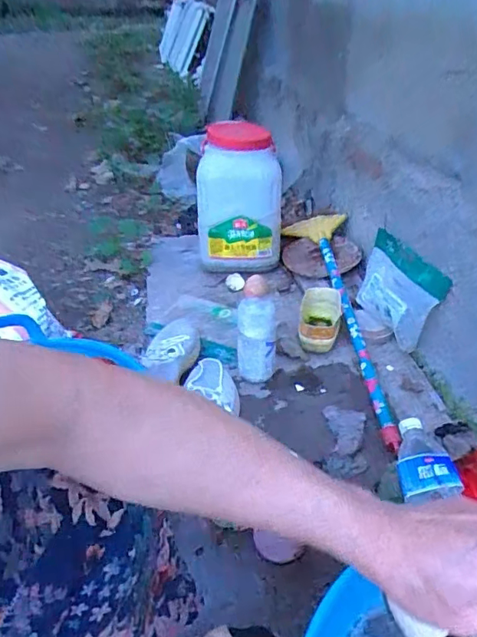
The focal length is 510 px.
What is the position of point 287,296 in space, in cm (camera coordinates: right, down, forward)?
(11.4, -5.1, 118.4)

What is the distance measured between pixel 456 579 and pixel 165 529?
0.797 ft

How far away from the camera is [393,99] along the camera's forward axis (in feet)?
3.82

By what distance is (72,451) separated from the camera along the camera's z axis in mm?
269

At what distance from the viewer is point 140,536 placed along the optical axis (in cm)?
35.8

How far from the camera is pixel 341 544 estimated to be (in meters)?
0.28

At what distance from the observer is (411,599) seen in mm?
270

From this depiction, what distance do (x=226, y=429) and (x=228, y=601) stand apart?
1.377 feet

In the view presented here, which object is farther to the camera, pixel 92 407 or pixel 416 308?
pixel 416 308

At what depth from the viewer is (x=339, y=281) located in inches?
43.66

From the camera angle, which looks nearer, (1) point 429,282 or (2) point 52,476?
(2) point 52,476

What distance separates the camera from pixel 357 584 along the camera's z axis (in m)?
0.45

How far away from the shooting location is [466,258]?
0.83m

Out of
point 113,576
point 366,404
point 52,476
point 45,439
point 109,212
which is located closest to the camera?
point 45,439

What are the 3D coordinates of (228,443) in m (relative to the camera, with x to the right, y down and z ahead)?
(-0.006, 0.068, 0.278)

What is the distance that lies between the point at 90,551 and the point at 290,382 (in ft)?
2.05

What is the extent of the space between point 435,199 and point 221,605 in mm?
743

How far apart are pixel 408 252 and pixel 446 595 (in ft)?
2.62

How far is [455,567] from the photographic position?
0.859 feet

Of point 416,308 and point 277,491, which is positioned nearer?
point 277,491

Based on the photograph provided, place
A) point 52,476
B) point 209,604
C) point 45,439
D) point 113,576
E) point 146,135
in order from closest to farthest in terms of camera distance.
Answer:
point 45,439, point 52,476, point 113,576, point 209,604, point 146,135

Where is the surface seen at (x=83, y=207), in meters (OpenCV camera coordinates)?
(-0.527, -0.376, 1.717)

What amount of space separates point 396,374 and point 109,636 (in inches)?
26.90
